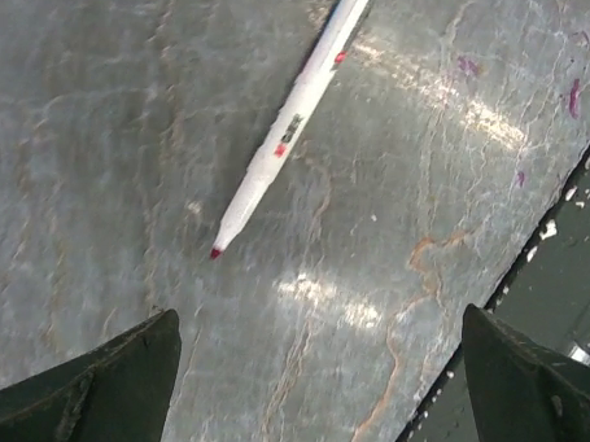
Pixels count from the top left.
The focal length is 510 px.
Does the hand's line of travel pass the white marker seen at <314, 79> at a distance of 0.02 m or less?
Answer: No
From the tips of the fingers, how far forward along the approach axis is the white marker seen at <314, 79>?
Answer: About 7.3 cm along the axis.
